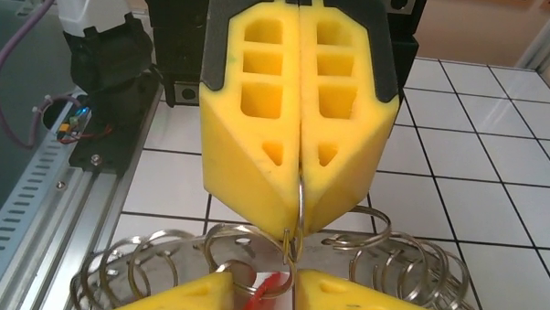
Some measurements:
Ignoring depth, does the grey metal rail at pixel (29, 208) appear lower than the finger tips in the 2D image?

No.

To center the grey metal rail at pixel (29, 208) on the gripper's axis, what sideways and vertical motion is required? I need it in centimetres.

It's 26.0 cm to the left and 15.9 cm down in the gripper's frame.

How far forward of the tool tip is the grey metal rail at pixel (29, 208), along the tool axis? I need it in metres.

Still 0.266 m.

